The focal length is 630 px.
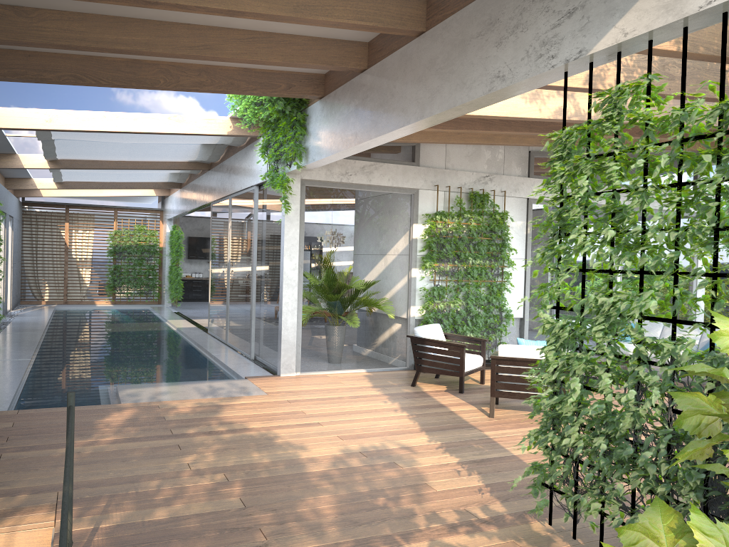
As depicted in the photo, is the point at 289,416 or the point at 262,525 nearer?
the point at 262,525

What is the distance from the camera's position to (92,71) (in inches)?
243

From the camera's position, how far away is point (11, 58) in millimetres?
5881

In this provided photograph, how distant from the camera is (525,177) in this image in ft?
32.8

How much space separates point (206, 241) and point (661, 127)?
20.8m

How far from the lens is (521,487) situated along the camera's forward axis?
4466 mm

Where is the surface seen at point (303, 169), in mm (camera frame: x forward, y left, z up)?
(8028, 774, 1317)

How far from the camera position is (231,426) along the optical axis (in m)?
5.86

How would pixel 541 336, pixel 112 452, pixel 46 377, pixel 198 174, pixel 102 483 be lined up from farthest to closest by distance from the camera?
1. pixel 198 174
2. pixel 541 336
3. pixel 46 377
4. pixel 112 452
5. pixel 102 483

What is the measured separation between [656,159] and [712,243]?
481 mm

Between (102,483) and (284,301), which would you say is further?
(284,301)

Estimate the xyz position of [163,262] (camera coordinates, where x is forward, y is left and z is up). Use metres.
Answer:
(20.45, 6.52, 0.36)

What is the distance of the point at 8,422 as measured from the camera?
5.78 m

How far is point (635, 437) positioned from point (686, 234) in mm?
1055

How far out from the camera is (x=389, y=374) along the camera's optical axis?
878 cm

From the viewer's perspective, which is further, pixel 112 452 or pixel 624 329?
pixel 112 452

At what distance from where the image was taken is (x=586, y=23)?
341cm

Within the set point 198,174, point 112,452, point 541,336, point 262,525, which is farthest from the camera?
point 198,174

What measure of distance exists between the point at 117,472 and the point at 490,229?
6.63 m

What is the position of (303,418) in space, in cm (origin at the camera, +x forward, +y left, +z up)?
(623, 60, -143)

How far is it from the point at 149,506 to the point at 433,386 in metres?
4.68

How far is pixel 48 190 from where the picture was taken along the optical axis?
18071 mm

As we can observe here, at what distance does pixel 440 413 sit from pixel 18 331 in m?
9.61
